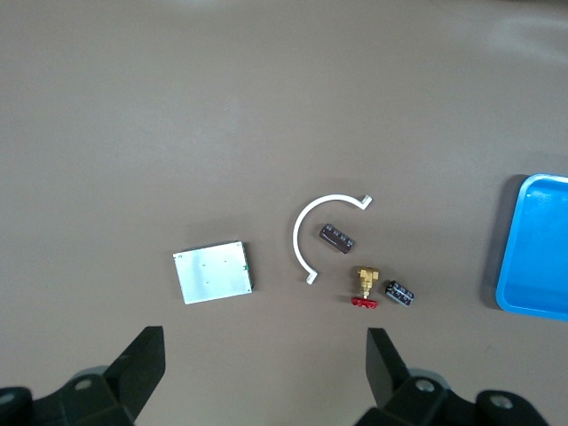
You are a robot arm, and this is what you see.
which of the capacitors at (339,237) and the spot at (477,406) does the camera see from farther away The capacitors at (339,237) is deeper.
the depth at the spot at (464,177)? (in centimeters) 64.9 centimeters, roughly.
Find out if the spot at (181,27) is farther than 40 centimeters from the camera Yes.
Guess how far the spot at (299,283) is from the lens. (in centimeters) About 67.6 centimeters from the camera.
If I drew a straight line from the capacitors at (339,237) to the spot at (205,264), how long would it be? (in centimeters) ~25.3 centimeters
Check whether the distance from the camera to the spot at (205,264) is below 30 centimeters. No.
